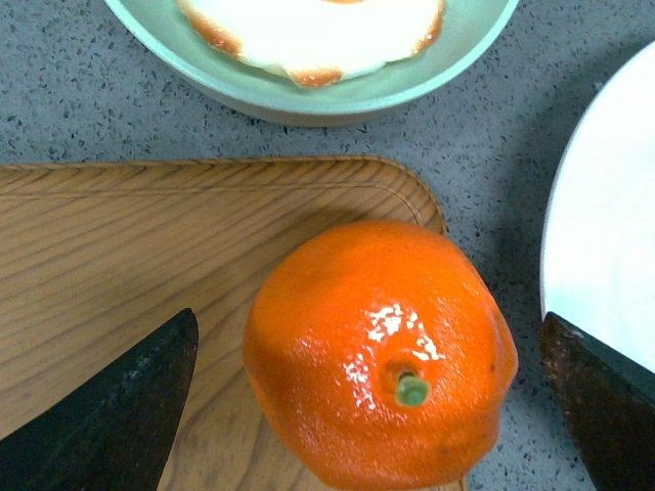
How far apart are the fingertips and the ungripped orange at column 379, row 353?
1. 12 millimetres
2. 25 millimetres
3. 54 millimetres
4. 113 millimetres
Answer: 1
